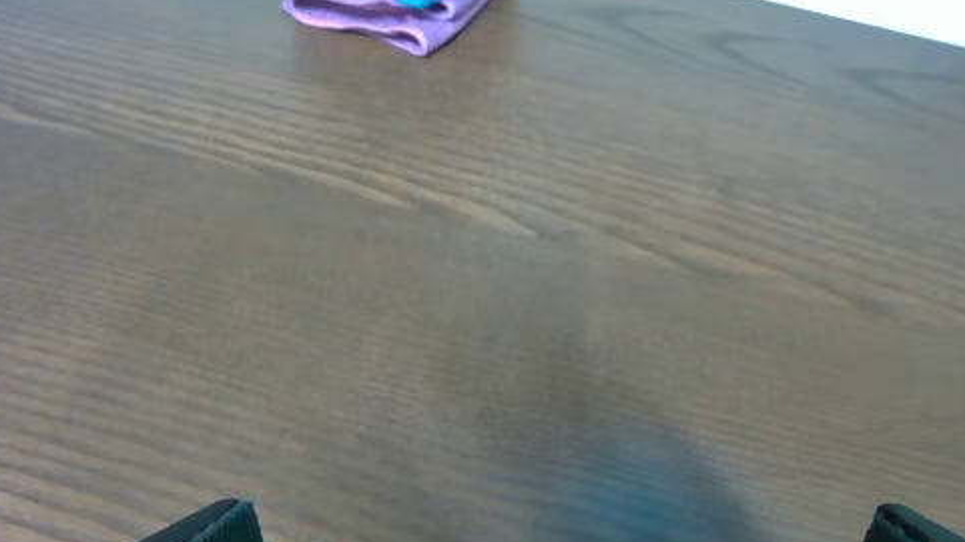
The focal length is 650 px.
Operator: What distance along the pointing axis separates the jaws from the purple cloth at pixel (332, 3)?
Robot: 0.377 metres
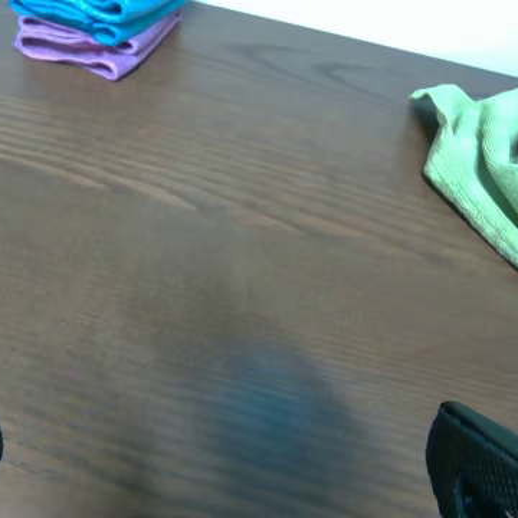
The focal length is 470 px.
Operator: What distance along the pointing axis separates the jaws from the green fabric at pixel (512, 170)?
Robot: 0.261 metres
